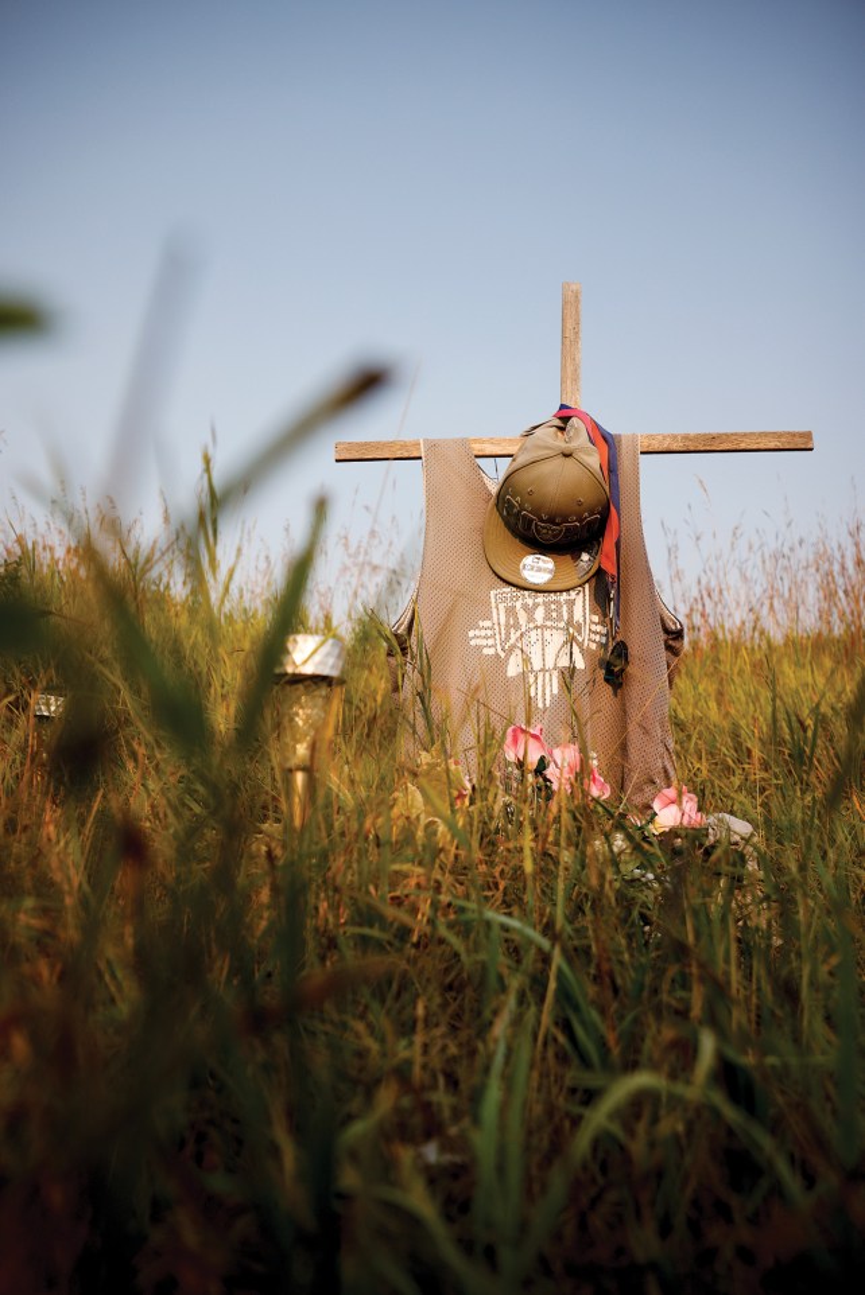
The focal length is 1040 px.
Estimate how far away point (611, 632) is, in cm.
158.5
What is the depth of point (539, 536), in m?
1.603
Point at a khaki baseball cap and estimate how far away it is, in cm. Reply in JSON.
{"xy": [549, 510], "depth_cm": 156.1}
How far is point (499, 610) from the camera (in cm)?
164.2
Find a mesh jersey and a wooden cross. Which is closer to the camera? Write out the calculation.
Mesh jersey: pixel (536, 641), depth ≈ 161.3 cm
Wooden cross: pixel (573, 400), depth ≈ 185.2 cm
Comparison: 161.3 < 185.2
Closer: mesh jersey
